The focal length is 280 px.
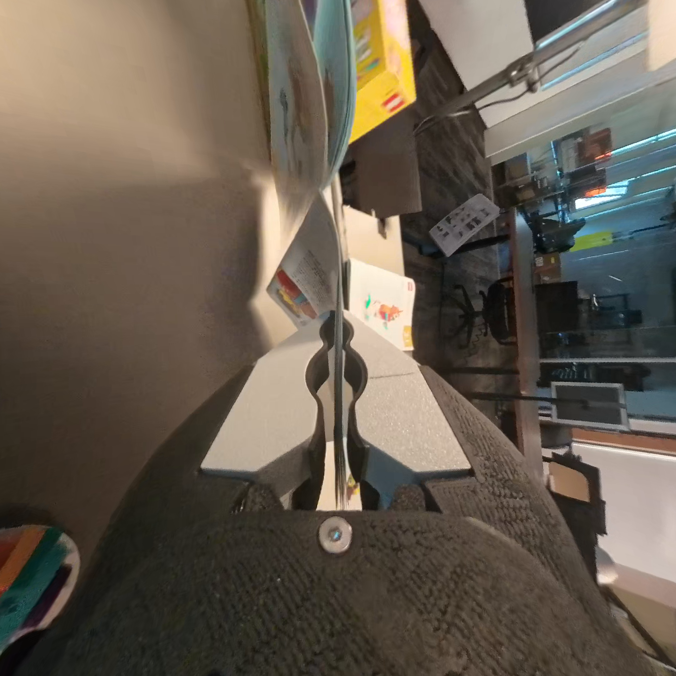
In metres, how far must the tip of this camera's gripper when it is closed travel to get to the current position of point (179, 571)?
0.12

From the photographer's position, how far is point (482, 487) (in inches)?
2.39

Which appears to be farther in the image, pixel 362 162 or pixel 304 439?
pixel 362 162

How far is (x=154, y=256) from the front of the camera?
21.0 cm

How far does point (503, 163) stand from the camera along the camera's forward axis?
4.90 metres

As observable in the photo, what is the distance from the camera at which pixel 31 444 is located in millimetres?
158

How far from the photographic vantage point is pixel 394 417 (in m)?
0.08

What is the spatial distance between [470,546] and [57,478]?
0.22m

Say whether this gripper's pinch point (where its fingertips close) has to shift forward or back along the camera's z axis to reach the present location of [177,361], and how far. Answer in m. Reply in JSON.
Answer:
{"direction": "forward", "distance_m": 0.063}

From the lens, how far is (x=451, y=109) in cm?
52.5

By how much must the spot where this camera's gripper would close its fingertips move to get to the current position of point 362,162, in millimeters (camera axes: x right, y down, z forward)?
(37, -251, 274)

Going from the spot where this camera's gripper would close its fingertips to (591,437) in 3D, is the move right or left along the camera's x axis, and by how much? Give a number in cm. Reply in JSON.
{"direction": "right", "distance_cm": 344.3}

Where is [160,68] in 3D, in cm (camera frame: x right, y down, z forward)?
(-13.9, -21.1, 22.2)

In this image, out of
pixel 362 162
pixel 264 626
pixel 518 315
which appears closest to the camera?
pixel 264 626

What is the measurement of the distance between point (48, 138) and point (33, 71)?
0.127 feet

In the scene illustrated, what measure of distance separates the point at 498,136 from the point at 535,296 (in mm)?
3309

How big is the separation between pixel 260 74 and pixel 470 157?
4419mm

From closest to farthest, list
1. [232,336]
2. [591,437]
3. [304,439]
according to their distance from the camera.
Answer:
[304,439]
[232,336]
[591,437]

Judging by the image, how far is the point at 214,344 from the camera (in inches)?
9.39

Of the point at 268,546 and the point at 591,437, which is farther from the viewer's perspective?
the point at 591,437

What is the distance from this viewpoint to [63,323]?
17.1cm

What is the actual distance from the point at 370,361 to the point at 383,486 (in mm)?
40

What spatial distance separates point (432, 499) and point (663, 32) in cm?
64.2

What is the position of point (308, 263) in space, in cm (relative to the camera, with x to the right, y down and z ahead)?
(-1.6, -4.0, 15.1)

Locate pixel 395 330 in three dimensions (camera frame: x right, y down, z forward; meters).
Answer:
(0.095, -0.012, 0.464)

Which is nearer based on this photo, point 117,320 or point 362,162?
point 117,320

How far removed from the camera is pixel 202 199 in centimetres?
23.8
